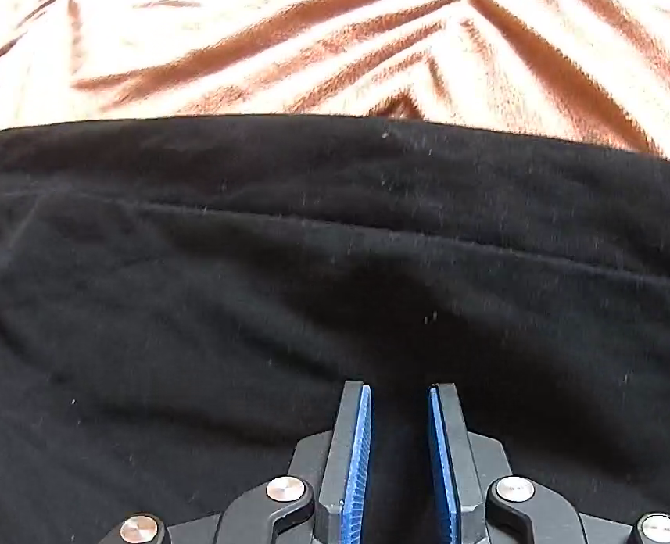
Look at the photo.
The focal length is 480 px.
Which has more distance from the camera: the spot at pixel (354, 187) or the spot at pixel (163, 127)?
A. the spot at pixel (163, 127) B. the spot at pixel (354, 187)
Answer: A
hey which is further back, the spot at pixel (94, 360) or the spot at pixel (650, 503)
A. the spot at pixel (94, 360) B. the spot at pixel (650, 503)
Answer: A
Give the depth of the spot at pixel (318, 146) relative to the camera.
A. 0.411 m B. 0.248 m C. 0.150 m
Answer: C
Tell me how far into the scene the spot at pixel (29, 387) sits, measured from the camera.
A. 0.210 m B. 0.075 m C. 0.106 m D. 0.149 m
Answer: D
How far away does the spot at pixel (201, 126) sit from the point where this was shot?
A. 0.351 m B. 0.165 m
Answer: B
